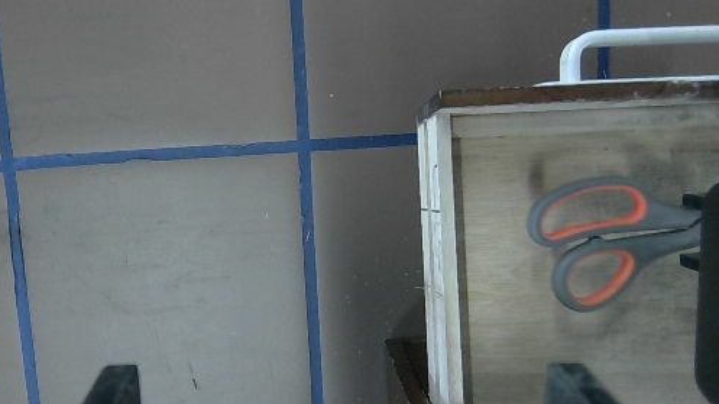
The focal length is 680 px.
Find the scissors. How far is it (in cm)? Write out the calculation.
Location: (666, 229)
Edges: (580, 181), (639, 271)
Size in pixels = √((639 − 580)² + (271 − 181)²) = 108 px
Physical size ≈ 6.8 cm
Depth = focal length × physical size ÷ size in pixels = 680 × 6.8 ÷ 108 = 42.8 cm
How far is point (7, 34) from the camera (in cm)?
53.3
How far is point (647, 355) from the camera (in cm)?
43.1
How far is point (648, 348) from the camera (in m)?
0.431
